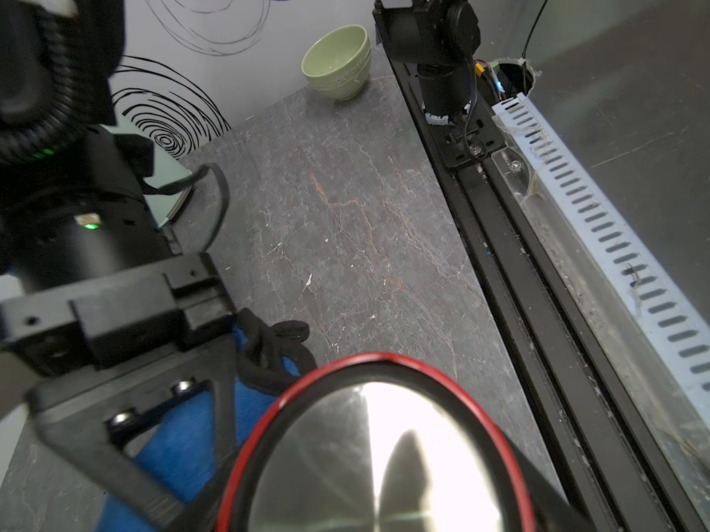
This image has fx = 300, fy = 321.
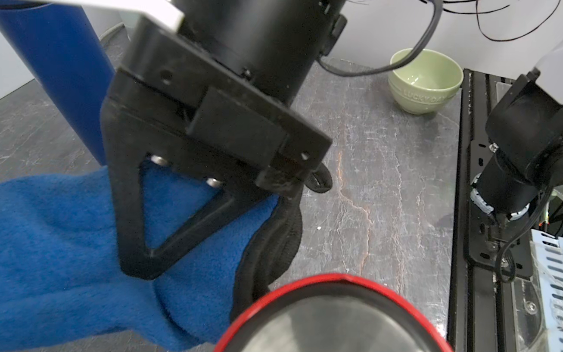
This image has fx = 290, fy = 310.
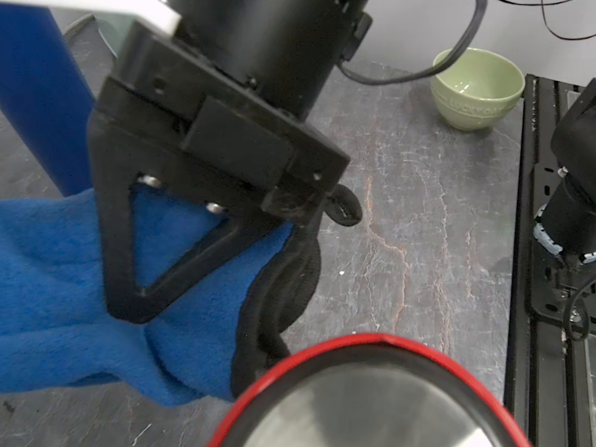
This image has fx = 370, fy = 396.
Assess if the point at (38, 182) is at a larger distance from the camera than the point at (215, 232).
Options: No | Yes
Yes
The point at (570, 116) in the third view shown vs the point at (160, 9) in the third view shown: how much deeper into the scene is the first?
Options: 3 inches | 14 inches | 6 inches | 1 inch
6 inches
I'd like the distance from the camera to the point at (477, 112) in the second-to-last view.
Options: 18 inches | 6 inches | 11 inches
18 inches
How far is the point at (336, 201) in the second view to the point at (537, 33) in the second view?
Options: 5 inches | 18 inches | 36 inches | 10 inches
18 inches
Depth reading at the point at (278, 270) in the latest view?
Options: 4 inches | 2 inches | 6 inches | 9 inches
6 inches
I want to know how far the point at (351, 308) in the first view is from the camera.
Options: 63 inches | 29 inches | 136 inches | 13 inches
13 inches
